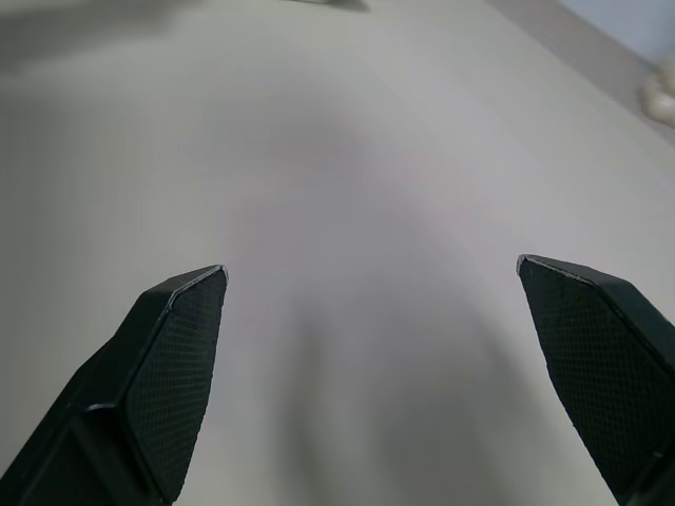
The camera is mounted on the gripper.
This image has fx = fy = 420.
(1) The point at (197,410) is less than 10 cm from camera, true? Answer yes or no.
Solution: yes
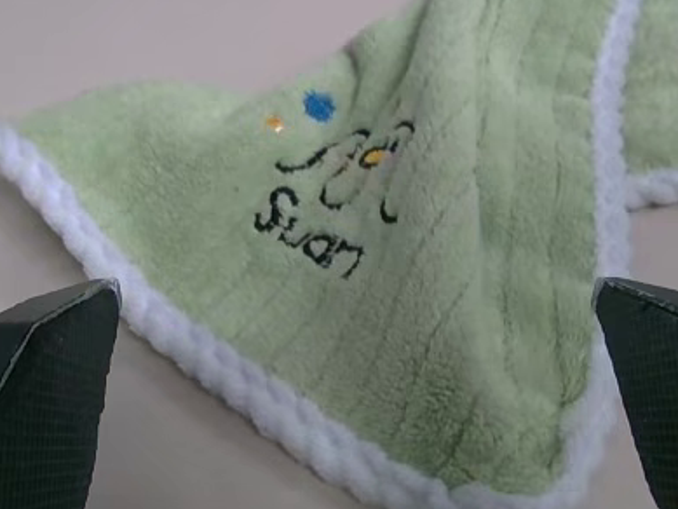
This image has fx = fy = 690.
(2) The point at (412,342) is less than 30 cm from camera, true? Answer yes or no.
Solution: yes
